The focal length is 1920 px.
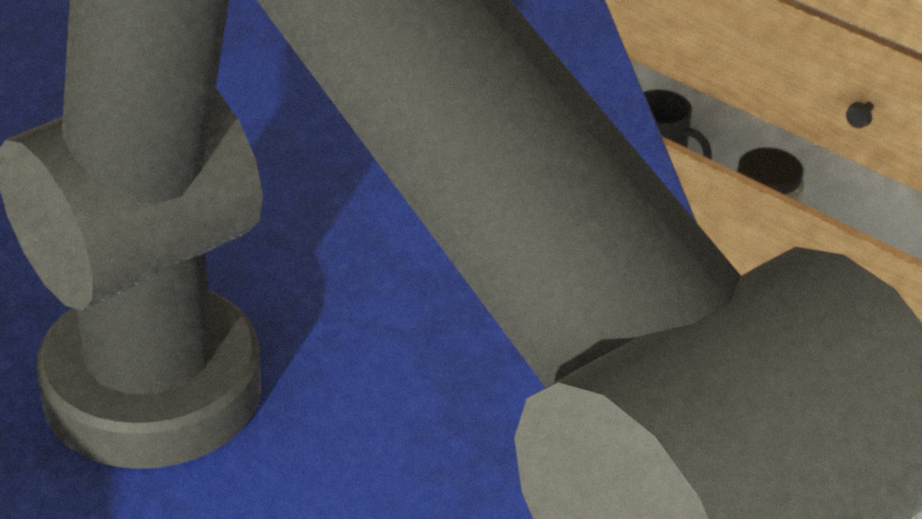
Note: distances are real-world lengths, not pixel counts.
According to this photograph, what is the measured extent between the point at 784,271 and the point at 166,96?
1.257ft

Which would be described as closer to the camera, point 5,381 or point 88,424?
point 88,424

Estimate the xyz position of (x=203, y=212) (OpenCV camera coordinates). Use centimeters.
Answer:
(-13.1, -2.4, 97.4)

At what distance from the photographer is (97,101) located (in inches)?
35.27

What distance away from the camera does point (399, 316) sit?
45.23 inches

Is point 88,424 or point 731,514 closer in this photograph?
point 731,514

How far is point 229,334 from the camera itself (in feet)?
3.548

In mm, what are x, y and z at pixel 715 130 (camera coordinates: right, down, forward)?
(295, -149, 2223)

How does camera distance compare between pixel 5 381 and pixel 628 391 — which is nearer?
pixel 628 391

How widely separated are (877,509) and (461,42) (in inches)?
8.01

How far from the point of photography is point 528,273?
60.5 cm

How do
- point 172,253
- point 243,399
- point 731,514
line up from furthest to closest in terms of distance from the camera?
point 243,399 > point 172,253 > point 731,514

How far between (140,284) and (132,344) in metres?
0.043

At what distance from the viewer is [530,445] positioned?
23.36 inches

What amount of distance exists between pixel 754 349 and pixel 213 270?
65.8cm

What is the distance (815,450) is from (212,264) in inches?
26.78

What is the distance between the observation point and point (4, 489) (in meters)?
1.035

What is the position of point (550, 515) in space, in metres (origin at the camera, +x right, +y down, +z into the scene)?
(0.028, 0.080, 0.601)

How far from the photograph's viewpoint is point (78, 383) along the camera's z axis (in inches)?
41.29

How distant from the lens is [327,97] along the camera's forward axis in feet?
4.323

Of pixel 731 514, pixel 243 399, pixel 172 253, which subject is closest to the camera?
pixel 731 514

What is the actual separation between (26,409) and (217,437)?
0.117m

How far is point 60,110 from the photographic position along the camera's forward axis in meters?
1.299
